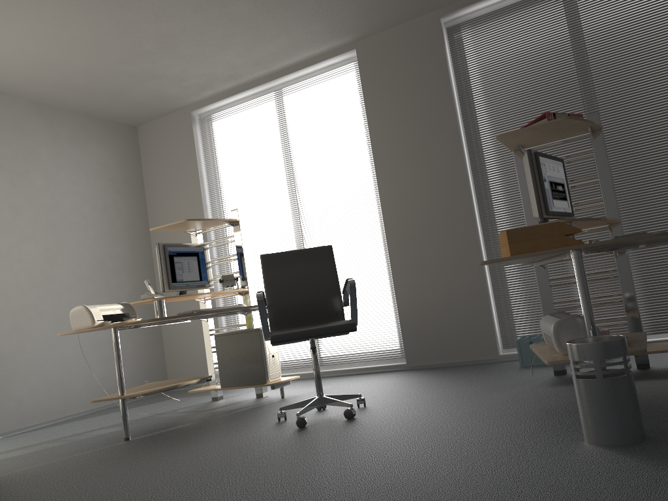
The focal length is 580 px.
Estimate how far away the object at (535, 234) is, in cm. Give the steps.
Endpoints: (499, 240), (579, 228)
Real size: about 36.3 cm
Apparent size = sqrt((579 - 499)^2 + (240 - 228)^2) = 81 px
Distance from the camera = focal length * real size / apparent size = 580 * 36.3 / 81 = 259.9 cm
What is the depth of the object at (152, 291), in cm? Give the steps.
Endpoints: (141, 296), (166, 296)
Real size: about 18.4 cm
Apparent size = 166 - 141 = 25 px
Distance from the camera = focal length * real size / apparent size = 580 * 18.4 / 25 = 426.9 cm
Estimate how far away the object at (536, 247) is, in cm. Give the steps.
Endpoints: (501, 251), (580, 240)
Real size: about 35.7 cm
Apparent size = sqrt((580 - 501)^2 + (251 - 240)^2) = 80 px
Distance from the camera = focal length * real size / apparent size = 580 * 35.7 / 80 = 258.8 cm
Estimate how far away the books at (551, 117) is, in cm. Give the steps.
Endpoints: (520, 127), (583, 117)
Real size: about 38.3 cm
Apparent size = sqrt((583 - 520)^2 + (127 - 117)^2) = 64 px
Distance from the camera = focal length * real size / apparent size = 580 * 38.3 / 64 = 347.1 cm
